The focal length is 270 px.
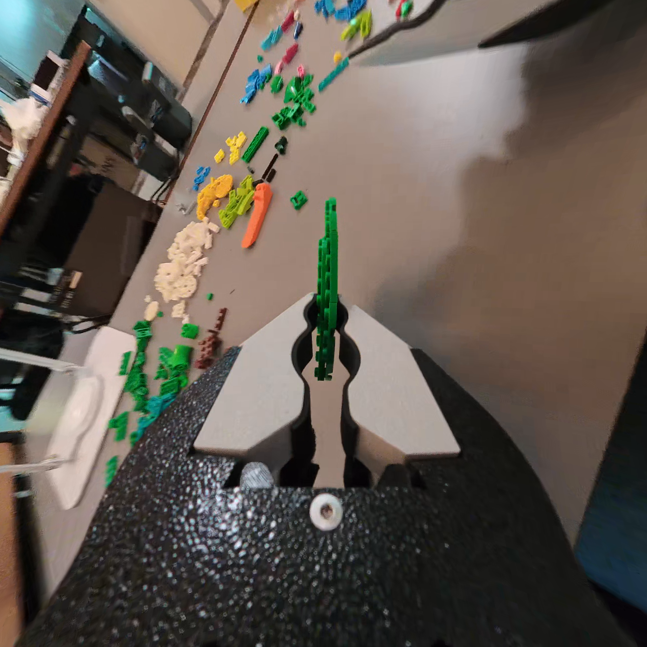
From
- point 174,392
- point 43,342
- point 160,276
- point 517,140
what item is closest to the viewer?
point 517,140

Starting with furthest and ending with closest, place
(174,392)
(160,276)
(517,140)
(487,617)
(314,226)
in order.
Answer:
(160,276) > (174,392) > (314,226) > (517,140) > (487,617)

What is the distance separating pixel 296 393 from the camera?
0.256ft

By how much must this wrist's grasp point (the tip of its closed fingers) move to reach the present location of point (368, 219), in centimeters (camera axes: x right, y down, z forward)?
(3.5, -6.6, 6.0)

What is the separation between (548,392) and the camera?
12.4cm

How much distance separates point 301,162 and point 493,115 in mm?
174

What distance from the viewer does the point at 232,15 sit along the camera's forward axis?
56.5 cm

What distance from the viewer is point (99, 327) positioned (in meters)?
0.486

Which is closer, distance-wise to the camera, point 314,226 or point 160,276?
point 314,226

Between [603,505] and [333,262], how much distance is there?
26.5 centimetres

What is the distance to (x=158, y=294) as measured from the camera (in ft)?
1.255

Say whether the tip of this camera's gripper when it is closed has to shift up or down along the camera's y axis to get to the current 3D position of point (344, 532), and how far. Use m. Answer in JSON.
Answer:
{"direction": "down", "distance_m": 0.052}

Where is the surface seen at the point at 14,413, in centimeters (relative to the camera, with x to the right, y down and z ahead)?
(-185.3, 54.1, 163.0)

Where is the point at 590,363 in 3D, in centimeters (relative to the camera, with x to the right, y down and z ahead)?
(11.7, 1.7, 11.9)

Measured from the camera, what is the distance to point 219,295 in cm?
29.7

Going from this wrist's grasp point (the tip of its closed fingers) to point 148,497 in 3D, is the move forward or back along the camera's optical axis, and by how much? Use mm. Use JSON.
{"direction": "back", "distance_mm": 97}

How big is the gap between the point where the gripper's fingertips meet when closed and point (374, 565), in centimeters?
12.2

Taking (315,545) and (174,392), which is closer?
(315,545)

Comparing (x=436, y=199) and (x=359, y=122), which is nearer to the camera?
(x=436, y=199)

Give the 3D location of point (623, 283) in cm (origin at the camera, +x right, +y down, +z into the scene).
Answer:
(13.3, -1.8, 12.1)

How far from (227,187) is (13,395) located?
231.5 centimetres

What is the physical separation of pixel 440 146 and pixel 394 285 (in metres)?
0.107

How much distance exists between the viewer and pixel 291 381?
0.268 feet

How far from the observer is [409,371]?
0.281 ft

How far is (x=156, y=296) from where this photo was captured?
0.385m

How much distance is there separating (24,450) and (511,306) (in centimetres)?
78.8

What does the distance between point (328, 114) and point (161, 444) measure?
32.8cm
